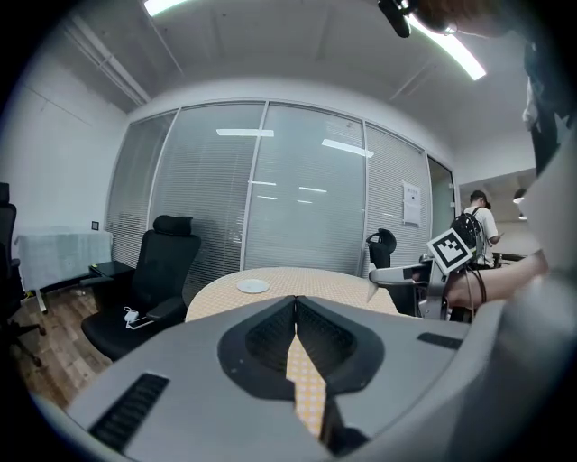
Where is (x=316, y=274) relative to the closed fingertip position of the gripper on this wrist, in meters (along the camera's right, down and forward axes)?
(0.170, 0.247, 0.781)

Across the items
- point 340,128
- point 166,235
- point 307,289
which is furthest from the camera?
point 340,128

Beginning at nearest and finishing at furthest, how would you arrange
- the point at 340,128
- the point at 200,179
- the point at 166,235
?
the point at 166,235 < the point at 200,179 < the point at 340,128

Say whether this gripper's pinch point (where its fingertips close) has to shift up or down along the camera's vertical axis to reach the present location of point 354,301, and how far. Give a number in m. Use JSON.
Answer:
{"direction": "down", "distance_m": 0.255}

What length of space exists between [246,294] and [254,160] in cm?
106.7

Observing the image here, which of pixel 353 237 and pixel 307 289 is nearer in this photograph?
pixel 307 289

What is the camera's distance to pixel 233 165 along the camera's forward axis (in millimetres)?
1090

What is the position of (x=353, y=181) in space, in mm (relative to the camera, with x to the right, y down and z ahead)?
(602, -466, 1191)

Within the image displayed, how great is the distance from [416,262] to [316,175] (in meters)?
1.55

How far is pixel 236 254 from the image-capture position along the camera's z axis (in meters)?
1.10

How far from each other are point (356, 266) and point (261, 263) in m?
0.88

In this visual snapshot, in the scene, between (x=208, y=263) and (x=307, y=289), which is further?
(x=208, y=263)

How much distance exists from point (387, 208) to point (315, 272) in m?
1.02

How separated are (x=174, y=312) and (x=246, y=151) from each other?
127.9 cm

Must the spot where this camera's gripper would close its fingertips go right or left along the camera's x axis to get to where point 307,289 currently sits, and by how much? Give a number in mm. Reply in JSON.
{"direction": "right", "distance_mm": 78}

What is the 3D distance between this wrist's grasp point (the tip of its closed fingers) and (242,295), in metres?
0.50

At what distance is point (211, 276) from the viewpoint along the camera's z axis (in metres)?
1.08

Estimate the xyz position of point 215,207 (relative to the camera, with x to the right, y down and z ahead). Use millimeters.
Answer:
(-654, -195, 1080)

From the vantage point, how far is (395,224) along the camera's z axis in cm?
123.6

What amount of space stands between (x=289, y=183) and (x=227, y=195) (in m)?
0.55

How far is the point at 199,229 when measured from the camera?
1.07 meters

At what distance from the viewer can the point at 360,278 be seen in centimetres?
84.0

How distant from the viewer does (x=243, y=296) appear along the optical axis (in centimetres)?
50.2

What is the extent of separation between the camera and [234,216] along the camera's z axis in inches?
43.29

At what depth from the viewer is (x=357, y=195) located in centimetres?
119.5

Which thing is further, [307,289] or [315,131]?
[315,131]

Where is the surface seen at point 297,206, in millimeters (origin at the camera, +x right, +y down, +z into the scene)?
(62, -208, 1143)
